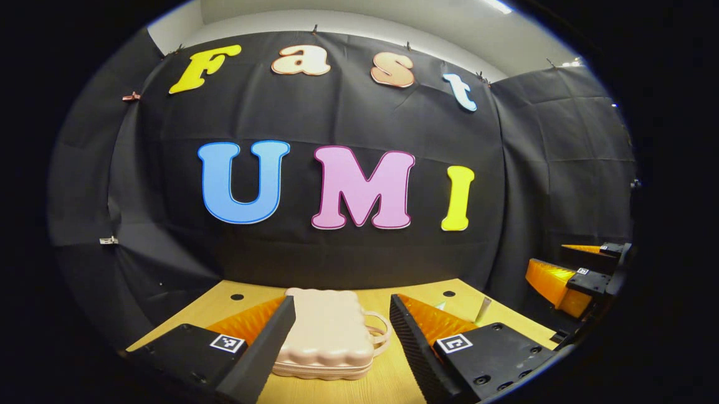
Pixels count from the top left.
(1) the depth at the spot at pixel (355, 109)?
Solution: about 62.6 cm
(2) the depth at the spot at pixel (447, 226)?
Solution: about 76.6 cm
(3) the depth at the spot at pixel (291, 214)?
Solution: about 61.7 cm
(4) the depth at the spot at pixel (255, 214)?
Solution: about 57.3 cm
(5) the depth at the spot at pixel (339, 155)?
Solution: about 62.9 cm
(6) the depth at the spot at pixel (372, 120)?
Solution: about 64.2 cm
